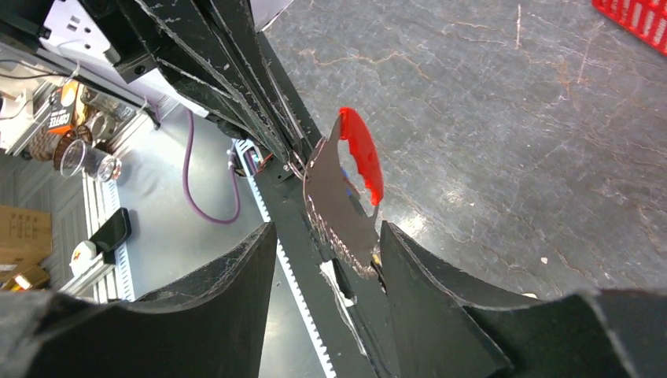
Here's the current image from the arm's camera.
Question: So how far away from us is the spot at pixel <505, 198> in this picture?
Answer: 40.7 cm.

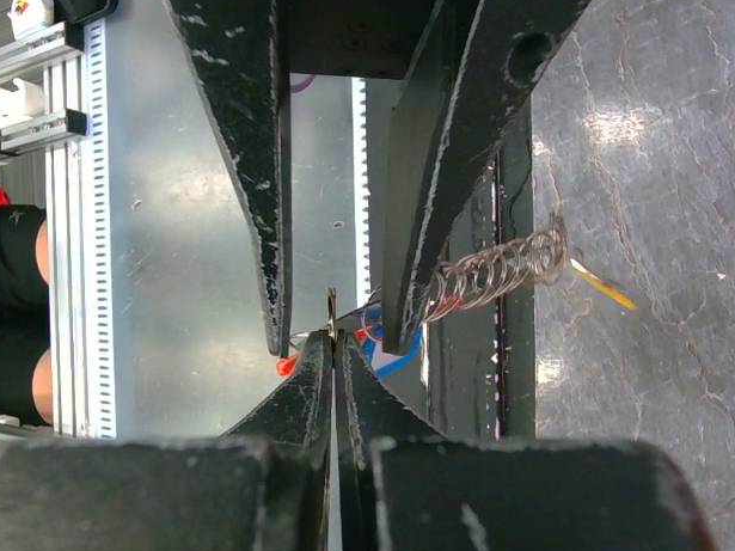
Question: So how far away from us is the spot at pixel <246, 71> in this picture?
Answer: 8.8 cm.

